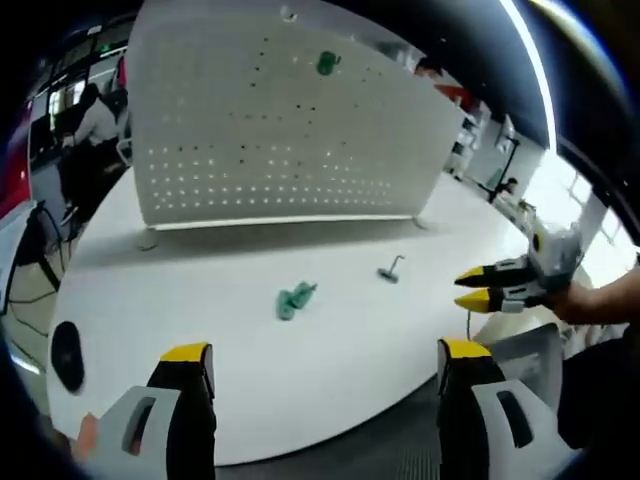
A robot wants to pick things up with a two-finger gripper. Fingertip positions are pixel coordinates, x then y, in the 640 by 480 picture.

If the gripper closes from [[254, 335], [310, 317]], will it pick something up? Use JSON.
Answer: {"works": false, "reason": "misses"}

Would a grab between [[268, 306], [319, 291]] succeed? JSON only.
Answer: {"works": true}

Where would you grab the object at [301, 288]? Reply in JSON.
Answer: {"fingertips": [[270, 317], [312, 284]]}

